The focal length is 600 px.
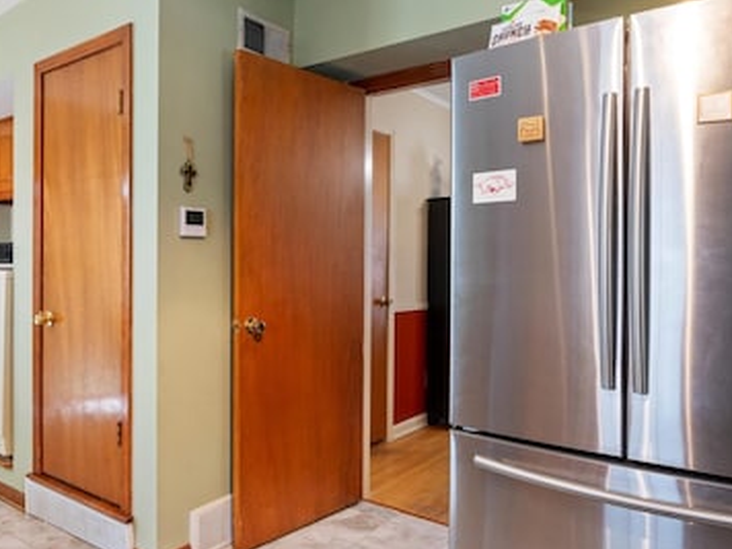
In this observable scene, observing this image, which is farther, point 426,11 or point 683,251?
point 426,11

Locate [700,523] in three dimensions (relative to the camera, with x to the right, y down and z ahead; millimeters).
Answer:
(726, 552, 1456)

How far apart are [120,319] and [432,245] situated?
2782mm

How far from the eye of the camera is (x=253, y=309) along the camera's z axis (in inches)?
92.5

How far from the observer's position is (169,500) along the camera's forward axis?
2168 millimetres

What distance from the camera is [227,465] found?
241 cm

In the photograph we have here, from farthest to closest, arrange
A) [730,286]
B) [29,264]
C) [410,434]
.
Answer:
[410,434], [29,264], [730,286]

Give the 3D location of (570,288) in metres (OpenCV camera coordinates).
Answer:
(0.50, 0.04, 1.59)

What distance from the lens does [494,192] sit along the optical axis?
1.70m

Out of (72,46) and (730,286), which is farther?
(72,46)

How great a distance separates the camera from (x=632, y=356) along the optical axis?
59.4 inches

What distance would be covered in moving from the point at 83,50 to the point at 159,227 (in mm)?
889

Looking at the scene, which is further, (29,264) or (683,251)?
(29,264)

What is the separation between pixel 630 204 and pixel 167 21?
1.67 meters

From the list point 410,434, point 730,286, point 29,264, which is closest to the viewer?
point 730,286

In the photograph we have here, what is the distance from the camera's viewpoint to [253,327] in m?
2.34

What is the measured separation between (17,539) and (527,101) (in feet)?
8.31

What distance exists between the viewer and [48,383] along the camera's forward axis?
2532 mm

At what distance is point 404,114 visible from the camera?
422cm

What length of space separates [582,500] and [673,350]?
427 mm

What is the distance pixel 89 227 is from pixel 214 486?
3.87ft

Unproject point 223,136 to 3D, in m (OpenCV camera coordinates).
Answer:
(-0.59, -0.56, 2.38)

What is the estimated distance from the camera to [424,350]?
4485 mm
